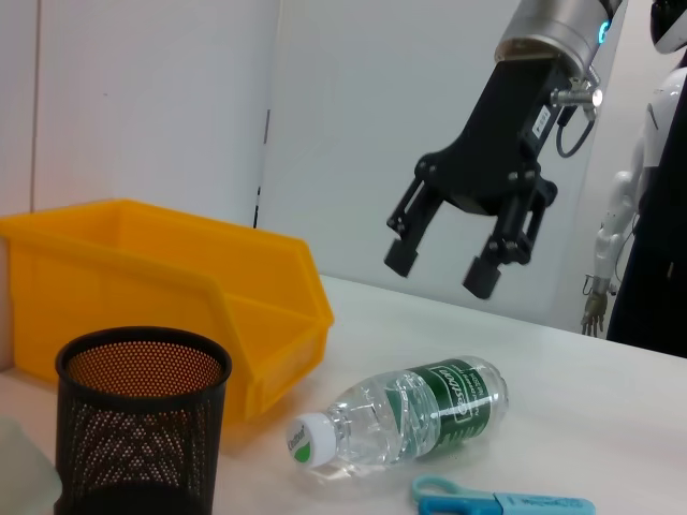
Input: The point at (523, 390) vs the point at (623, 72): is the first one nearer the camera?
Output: Yes
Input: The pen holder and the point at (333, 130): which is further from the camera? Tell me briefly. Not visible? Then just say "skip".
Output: Looks like the point at (333, 130).
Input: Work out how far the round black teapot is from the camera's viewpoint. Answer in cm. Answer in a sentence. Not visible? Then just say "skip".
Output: skip
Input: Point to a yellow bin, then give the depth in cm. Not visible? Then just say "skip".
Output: (162, 291), 42.7 cm
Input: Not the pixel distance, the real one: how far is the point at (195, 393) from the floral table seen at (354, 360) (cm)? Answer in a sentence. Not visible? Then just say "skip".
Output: skip
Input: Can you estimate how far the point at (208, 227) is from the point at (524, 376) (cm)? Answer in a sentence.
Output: It's about 33.3 cm.
